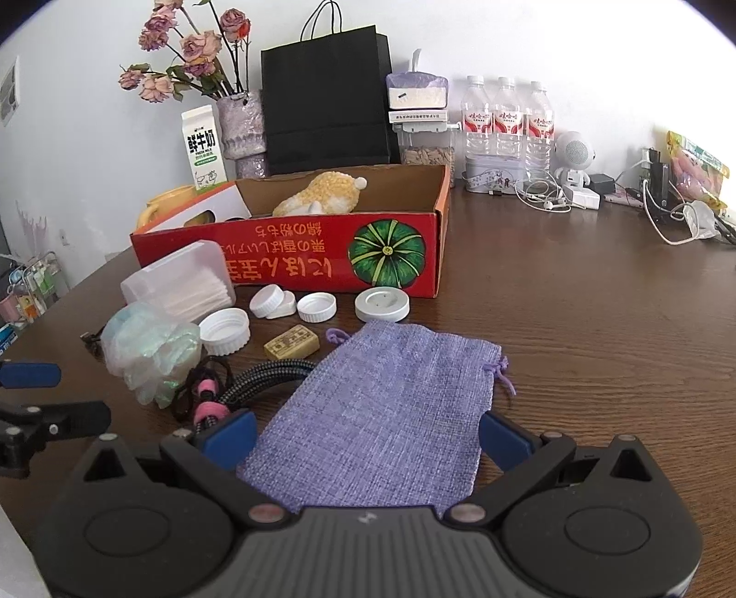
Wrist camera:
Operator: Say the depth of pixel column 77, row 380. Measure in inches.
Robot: 8.6
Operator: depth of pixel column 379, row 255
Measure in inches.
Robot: 9.8
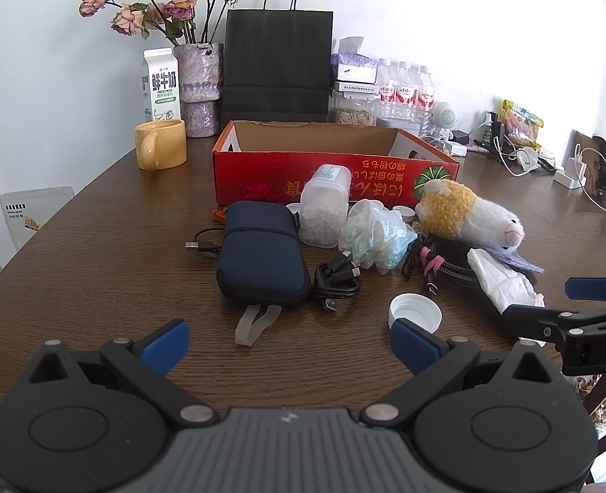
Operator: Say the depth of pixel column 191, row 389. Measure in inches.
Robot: 6.8
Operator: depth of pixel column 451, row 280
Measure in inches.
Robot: 10.4
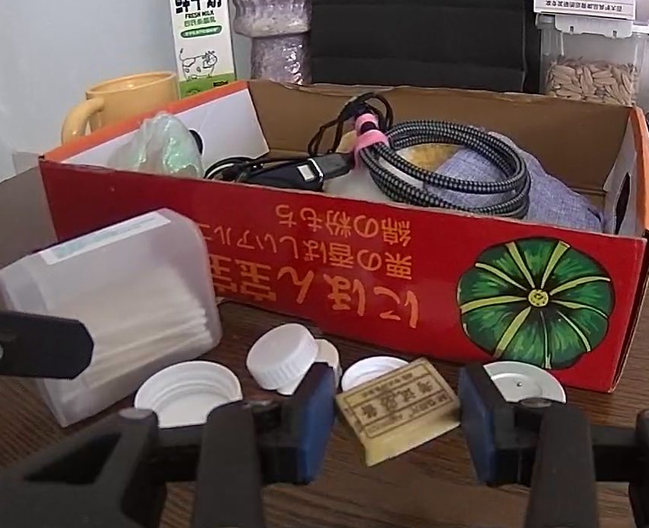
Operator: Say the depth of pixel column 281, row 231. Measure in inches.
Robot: 9.3
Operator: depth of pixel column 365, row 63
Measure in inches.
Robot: 24.1
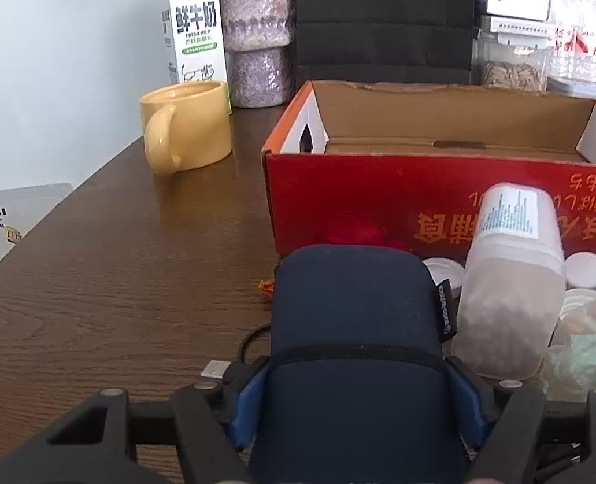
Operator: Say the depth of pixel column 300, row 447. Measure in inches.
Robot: 4.2
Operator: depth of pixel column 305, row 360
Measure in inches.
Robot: 5.0
